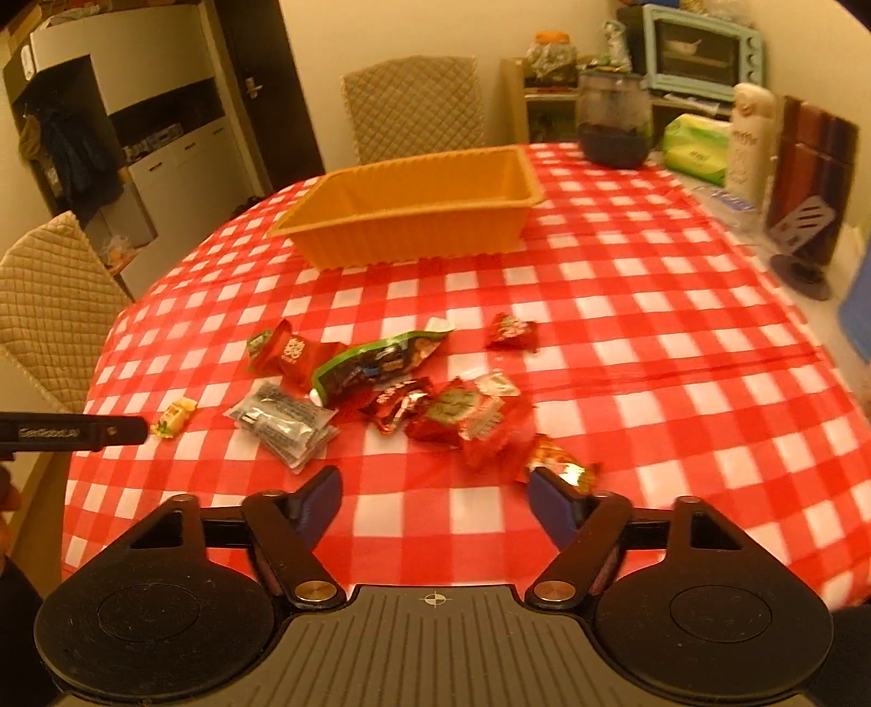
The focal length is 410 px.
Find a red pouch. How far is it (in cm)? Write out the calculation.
Position in the image: (509, 332)
Edge pixels: (488, 330), (537, 333)
Size in the image = √((537 − 488)² + (333 − 330)²) = 49 px
True size ≈ 3.7 cm
Depth = focal length × true size / size in the image = 410 × 3.7 / 49 = 31.0 cm
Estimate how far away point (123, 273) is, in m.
1.671
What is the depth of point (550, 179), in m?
0.520
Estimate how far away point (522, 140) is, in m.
1.046
